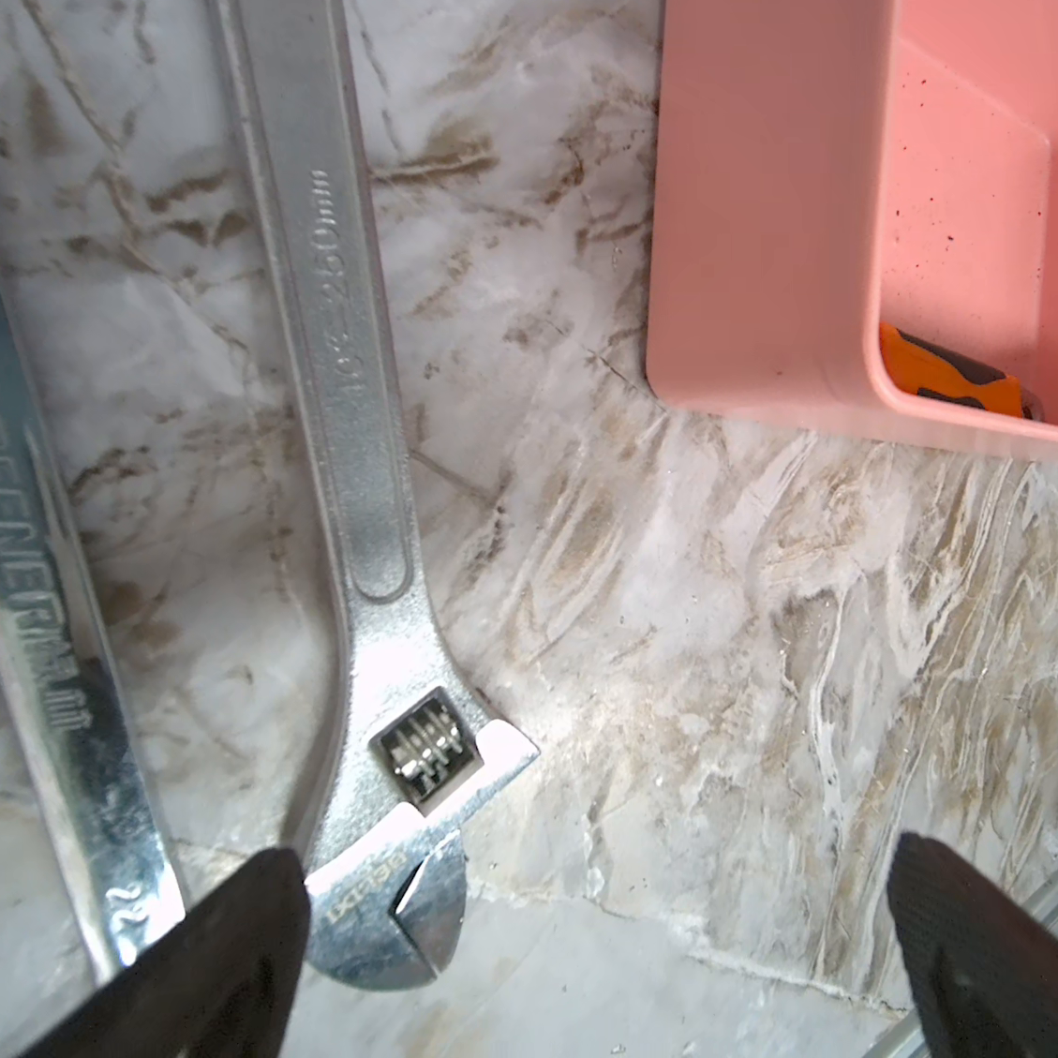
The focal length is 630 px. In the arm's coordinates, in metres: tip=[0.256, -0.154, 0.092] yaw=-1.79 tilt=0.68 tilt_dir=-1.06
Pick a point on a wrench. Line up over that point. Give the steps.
Wrench: at (419, 755)
Where the gripper would land: (457, 731)
Error right in the picture ~ -0.009 m
Error up in the picture ~ -0.004 m
Picture right, in the arm's axes = (cos(yaw), sin(yaw)) = (cos(-1.79), sin(-1.79)) = (-0.217, -0.976)
Picture up, in the arm's axes = (-sin(yaw), cos(yaw)) = (0.976, -0.217)
Move = error right * picture right + error up * picture up = -0.009 * (-0.217, -0.976) + (-0.004) * (0.976, -0.217) = (-0.002, 0.010) m
New position = tip + move = (0.256, -0.154) + (-0.002, 0.010) = (0.254, -0.144) m
Distance to move = sqrt((-0.002)**2 + 0.010**2) = 0.010 m
Already lined up (within 0.02 m)? 0.010 < 0.02, so yes
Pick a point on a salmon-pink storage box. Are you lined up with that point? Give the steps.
Salmon-pink storage box: at (988, 138)
Where the gripper would land: (457, 731)
Error right in the picture ~ 0.224 m
Error up in the picture ~ 0.190 m
Picture right, in the arm's axes = (cos(yaw), sin(yaw)) = (cos(-1.79), sin(-1.79)) = (-0.217, -0.976)
Picture up, in the arm's axes = (-sin(yaw), cos(yaw)) = (0.976, -0.217)
Move = error right * picture right + error up * picture up = 0.224 * (-0.217, -0.976) + 0.190 * (0.976, -0.217) = (0.137, -0.260) m
New position = tip + move = (0.256, -0.154) + (0.137, -0.260) = (0.393, -0.414) m
Distance to move = sqrt(0.137**2 + (-0.260)**2) = 0.294 m
Lined up (within 0.02 m)? 0.294 >= 0.02, so no
